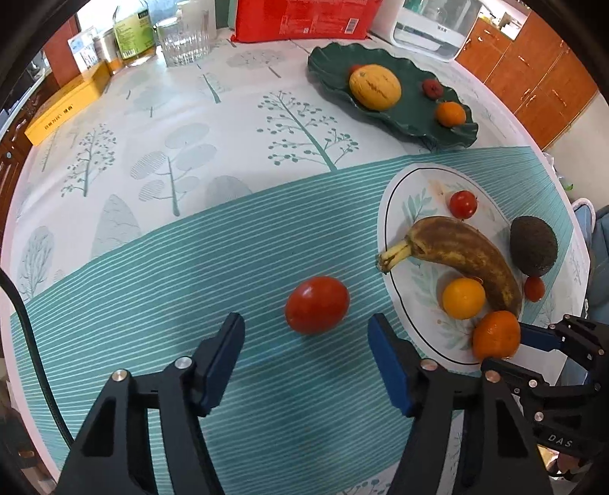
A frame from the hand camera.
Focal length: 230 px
nearer to lens (the loose tomato near 317,305 / the point at 360,294) = The loose tomato near 317,305.
measured depth of the point at 230,366 = 0.09m.
closer: the point at 465,131 or the point at 413,294 = The point at 413,294.
estimated depth of the point at 356,184 = 0.18m.
distance from camera to the point at 290,215 = 0.16m.
real distance the loose tomato near 317,305 to the point at 465,131 = 0.29m.
depth reading for the point at 118,332 = 0.12m.
